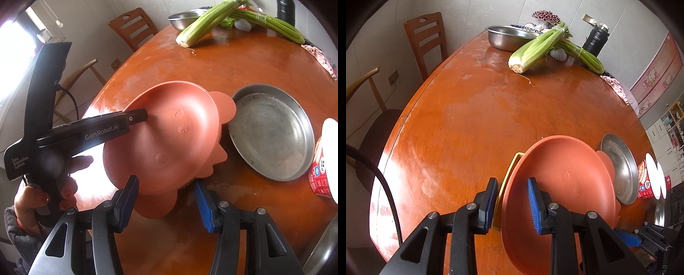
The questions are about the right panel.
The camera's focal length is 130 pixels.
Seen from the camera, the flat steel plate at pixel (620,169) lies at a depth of 189mm.
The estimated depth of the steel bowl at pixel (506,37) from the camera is 256mm.
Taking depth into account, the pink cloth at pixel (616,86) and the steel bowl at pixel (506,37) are 553mm apart.
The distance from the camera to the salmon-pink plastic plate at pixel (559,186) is 133mm.
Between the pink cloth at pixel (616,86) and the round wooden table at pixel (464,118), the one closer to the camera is the round wooden table.
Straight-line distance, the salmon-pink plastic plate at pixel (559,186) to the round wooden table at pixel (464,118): 146mm.
